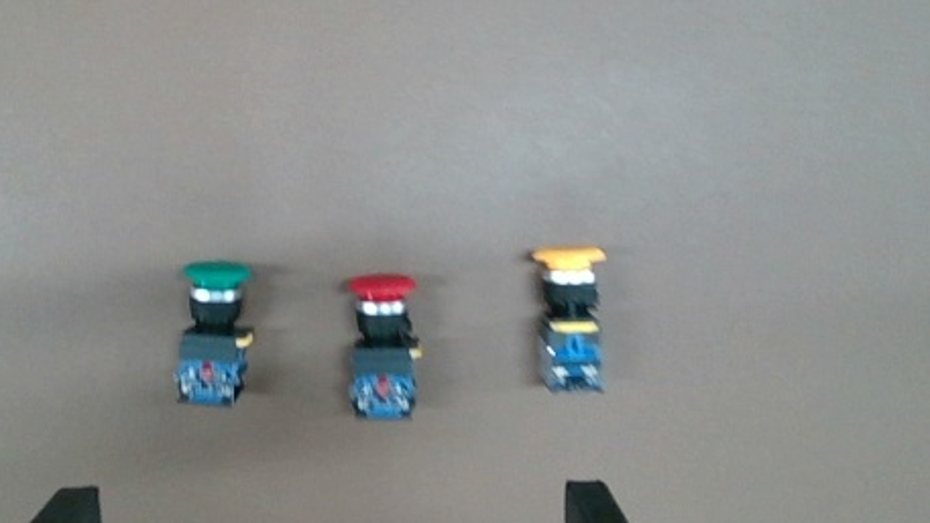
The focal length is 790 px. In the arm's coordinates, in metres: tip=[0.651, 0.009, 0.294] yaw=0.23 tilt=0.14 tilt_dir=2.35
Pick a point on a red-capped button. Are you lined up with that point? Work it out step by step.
Red-capped button: pixel (383, 287)
Spot straight below the gripper: (398, 320)
Error right in the image ≈ -0.008 m
Error up in the image ≈ 0.018 m
Image right, in the arm's axes = (cos(yaw), sin(yaw)) = (cos(0.23), sin(0.23)) = (0.974, 0.228)
Image up, in the arm's axes = (-sin(yaw), cos(yaw)) = (-0.228, 0.974)
Move = error right * image right + error up * image up = -0.008 * (0.974, 0.228) + 0.018 * (-0.228, 0.974) = (-0.012, 0.016) m
Target = tip + move = (0.651, 0.009) + (-0.012, 0.016) = (0.639, 0.025) m
Length of the move = sqrt((-0.012)^2 + 0.016^2) = 0.02000 m
Lined up (within 0.02 m)? 0.02000 >= 0.02, so no
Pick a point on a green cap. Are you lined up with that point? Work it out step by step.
Green cap: pixel (220, 277)
Spot straight below the gripper: (398, 320)
Error right in the image ≈ -0.100 m
Error up in the image ≈ 0.024 m
Image right, in the arm's axes = (cos(yaw), sin(yaw)) = (cos(0.23), sin(0.23)) = (0.974, 0.228)
Image up, in the arm's axes = (-sin(yaw), cos(yaw)) = (-0.228, 0.974)
Move = error right * image right + error up * image up = -0.100 * (0.974, 0.228) + 0.024 * (-0.228, 0.974) = (-0.103, 0.001) m
Target = tip + move = (0.651, 0.009) + (-0.103, 0.001) = (0.548, 0.010) m
Length of the move = sqrt((-0.103)^2 + 0.001^2) = 0.103 m
Lined up (within 0.02 m)? 0.103 >= 0.02, so no
